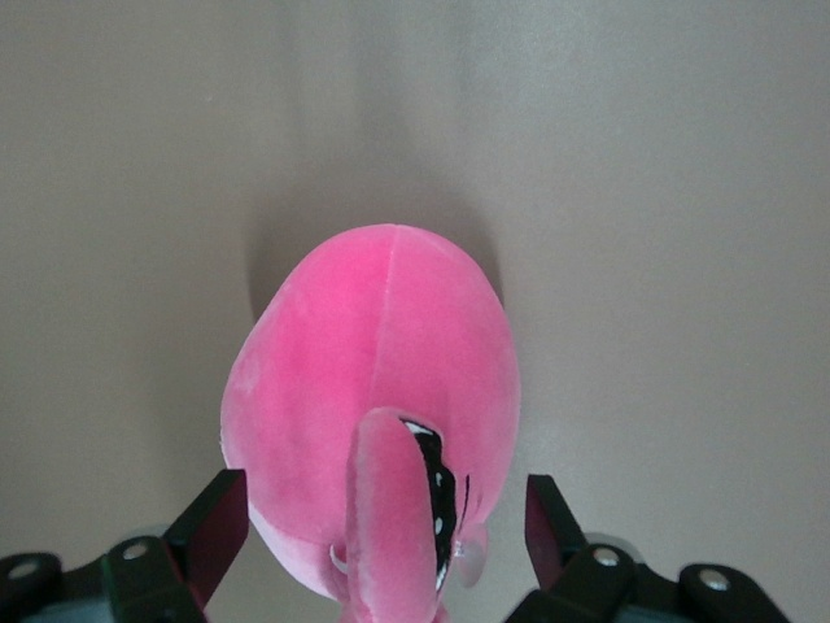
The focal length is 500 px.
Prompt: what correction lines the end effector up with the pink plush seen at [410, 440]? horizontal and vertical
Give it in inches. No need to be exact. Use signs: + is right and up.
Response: (+0, +1)

